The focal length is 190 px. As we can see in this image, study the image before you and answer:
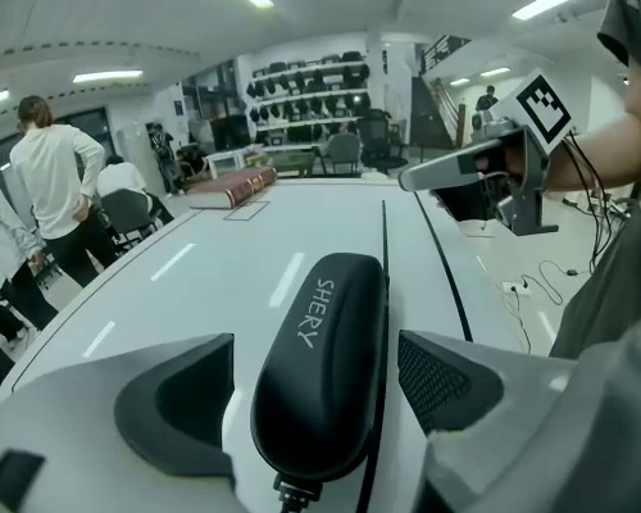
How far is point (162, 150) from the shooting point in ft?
10.166

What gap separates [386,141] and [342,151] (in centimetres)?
67.7

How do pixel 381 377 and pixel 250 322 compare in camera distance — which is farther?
pixel 250 322

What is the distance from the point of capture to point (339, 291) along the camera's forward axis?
0.407 ft

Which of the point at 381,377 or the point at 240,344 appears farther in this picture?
the point at 240,344

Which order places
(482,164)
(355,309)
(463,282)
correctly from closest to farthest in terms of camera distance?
1. (355,309)
2. (482,164)
3. (463,282)

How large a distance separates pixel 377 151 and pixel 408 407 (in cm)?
294.4

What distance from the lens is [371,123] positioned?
7.587ft

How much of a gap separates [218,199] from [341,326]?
1.377ft

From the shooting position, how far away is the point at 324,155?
2.624 meters

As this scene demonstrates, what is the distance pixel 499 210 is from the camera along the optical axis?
15.6cm

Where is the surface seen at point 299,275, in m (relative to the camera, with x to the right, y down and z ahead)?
(-0.025, 0.022, 0.229)

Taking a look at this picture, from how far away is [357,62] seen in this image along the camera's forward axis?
1989 millimetres

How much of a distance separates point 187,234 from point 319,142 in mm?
3177

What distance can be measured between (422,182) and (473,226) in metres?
2.146

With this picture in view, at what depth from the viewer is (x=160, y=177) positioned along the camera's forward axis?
3.514 m

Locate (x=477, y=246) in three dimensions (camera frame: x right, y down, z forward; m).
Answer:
(1.415, -0.058, 1.460)

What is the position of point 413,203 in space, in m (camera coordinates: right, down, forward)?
(0.190, -0.106, 0.360)

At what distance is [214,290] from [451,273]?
28.2cm

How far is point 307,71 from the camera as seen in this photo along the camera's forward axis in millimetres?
2163

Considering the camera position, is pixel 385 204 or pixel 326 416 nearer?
pixel 326 416

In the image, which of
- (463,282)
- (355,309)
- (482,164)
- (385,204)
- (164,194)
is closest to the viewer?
(355,309)

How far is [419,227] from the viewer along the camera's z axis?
288 mm
